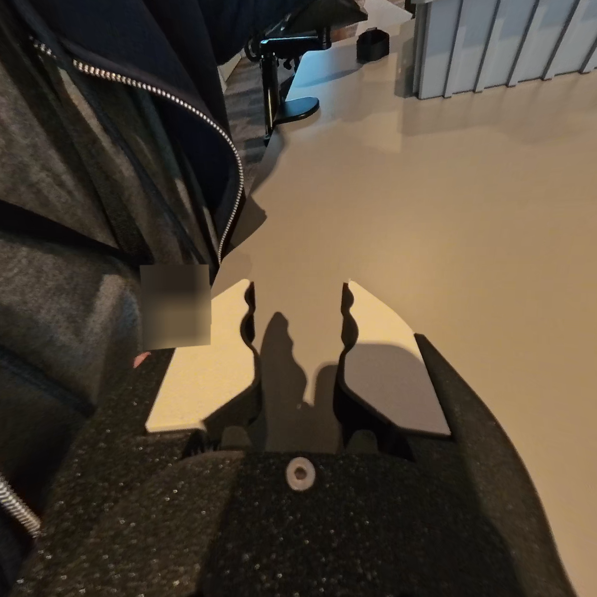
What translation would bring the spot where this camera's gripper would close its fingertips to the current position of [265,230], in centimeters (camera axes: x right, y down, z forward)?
(-3.6, -6.5, 12.5)

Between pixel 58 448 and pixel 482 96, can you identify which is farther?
pixel 482 96

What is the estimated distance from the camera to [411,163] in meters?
0.264

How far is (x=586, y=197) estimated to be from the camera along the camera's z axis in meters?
0.192

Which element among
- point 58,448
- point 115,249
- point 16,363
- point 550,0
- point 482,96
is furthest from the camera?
point 482,96

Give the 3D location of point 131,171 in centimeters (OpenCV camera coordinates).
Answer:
(-12.1, -9.2, 18.2)

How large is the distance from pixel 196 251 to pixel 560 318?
0.896ft

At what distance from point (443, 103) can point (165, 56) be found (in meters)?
0.306

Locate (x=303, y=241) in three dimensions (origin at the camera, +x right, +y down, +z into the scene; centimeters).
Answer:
(0.5, -5.6, 24.7)

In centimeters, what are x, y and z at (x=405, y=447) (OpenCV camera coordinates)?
(2.6, 3.6, 6.0)

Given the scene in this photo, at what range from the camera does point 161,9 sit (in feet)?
0.595

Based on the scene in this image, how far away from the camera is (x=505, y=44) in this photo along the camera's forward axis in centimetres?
26.0

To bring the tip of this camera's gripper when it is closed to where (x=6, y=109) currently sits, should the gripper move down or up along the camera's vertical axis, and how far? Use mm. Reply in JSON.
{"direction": "up", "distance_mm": 86}

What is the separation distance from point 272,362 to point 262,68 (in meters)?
0.493

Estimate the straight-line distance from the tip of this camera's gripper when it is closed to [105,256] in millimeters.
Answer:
132

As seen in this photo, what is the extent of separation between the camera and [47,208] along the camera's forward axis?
0.138m

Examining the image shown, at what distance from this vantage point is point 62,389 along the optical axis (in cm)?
14.2

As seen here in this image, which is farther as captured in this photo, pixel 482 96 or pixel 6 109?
pixel 482 96

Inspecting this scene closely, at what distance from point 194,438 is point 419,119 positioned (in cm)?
38.5

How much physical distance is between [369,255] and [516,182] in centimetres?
14.1

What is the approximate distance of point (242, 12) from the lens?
257 millimetres

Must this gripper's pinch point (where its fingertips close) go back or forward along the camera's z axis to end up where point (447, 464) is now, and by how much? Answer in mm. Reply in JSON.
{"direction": "back", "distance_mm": 88}

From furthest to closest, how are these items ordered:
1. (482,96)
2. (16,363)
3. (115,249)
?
(482,96) > (115,249) > (16,363)

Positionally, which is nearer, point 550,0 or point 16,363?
point 16,363

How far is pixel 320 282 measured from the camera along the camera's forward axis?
216mm

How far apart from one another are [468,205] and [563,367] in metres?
0.142

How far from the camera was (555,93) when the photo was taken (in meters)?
0.261
